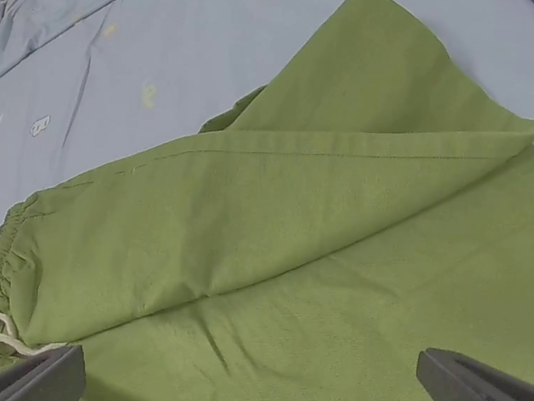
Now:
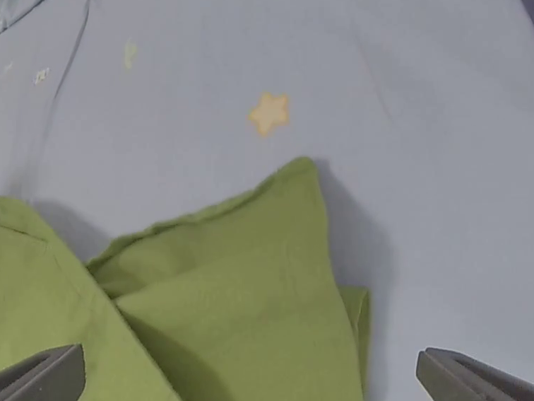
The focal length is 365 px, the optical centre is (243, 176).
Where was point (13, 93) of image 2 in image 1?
[8, 146]
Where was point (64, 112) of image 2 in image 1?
[76, 160]
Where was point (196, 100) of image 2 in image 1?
hidden
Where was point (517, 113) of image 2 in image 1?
out of view
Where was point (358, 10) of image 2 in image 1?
hidden
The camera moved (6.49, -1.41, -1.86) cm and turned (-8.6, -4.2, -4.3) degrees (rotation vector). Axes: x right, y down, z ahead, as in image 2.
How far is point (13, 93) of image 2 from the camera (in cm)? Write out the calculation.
In image 1: (8, 146)
Lens distortion: too large to triangulate
Depth by eye ≈ 57.6 cm
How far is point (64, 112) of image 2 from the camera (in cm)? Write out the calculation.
In image 1: (76, 160)
Lens distortion: too large to triangulate
Depth by eye ≈ 43.5 cm
